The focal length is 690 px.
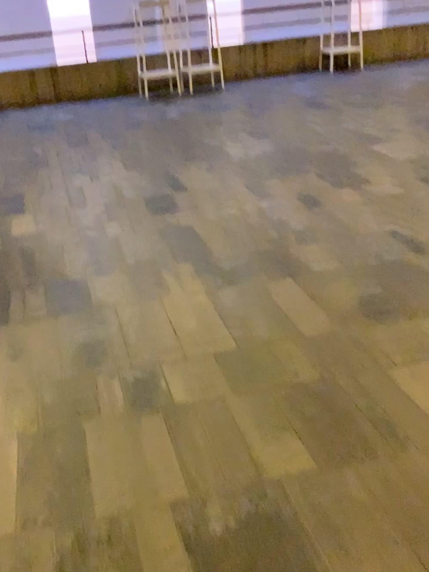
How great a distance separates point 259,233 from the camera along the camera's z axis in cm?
381

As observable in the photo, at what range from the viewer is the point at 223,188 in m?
4.65

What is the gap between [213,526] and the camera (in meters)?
1.70

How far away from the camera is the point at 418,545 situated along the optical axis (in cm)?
160

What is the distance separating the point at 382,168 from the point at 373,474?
3.21 meters

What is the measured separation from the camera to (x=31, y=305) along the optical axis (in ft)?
10.0

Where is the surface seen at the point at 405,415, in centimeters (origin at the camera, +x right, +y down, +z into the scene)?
(57, 39, 209)

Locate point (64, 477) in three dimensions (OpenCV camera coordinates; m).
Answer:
(-0.43, 0.55, 1.93)

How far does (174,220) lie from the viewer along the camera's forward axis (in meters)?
4.13

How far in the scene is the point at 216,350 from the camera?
2576 mm

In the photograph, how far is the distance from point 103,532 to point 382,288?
1762 mm

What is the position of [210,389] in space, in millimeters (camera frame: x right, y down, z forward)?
(-14, 349, 2317)

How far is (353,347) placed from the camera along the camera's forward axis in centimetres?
253

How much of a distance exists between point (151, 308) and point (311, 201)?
1.65 meters

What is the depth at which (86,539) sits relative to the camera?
5.56ft

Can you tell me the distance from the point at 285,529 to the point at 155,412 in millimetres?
676

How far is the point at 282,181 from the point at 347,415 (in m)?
2.74
